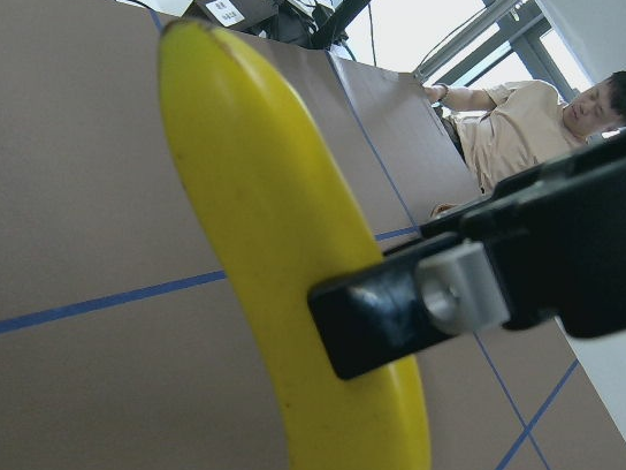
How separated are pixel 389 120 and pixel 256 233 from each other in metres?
1.04

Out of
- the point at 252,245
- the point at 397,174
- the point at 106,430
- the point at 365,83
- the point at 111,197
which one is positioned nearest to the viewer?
the point at 252,245

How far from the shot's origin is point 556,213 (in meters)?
0.11

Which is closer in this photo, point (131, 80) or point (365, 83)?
point (131, 80)

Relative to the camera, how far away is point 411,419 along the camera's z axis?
5.74 inches

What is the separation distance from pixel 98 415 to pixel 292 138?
387 millimetres

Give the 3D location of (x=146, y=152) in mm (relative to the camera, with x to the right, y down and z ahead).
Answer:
(-190, -94, 620)

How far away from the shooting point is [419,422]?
0.490 feet

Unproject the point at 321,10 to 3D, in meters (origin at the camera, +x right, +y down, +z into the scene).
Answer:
(0.022, -0.565, 1.362)

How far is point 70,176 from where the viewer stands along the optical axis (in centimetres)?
53.5

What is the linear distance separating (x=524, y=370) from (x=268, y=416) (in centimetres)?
63.7

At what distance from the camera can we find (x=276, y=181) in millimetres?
136

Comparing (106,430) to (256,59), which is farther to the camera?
(106,430)

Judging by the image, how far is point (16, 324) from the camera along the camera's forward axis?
1.418ft

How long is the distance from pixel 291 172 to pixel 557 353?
117.7 centimetres

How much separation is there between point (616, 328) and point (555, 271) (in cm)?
1.7

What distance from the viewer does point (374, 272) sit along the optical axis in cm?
12.7

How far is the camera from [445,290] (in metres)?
0.12

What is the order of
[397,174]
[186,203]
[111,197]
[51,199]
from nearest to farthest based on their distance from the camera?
[51,199] → [111,197] → [186,203] → [397,174]

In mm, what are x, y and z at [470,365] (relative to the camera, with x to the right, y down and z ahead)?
(261, 217, 877)

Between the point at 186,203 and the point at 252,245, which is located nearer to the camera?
the point at 252,245

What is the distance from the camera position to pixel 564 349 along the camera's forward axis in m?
1.19

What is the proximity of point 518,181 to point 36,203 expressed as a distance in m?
0.47
